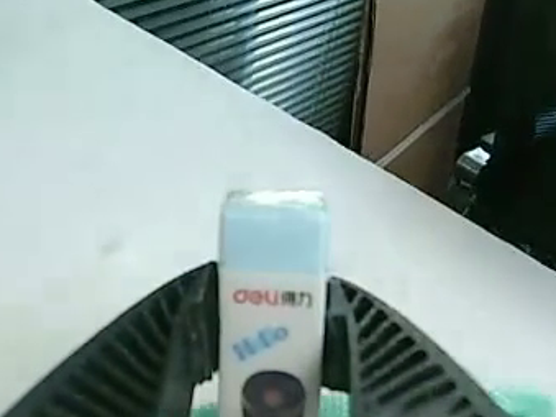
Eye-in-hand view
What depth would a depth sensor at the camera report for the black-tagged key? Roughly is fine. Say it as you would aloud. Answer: Not in the image
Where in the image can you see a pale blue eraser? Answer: (x=273, y=353)
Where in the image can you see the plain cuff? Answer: Plain cuff not visible
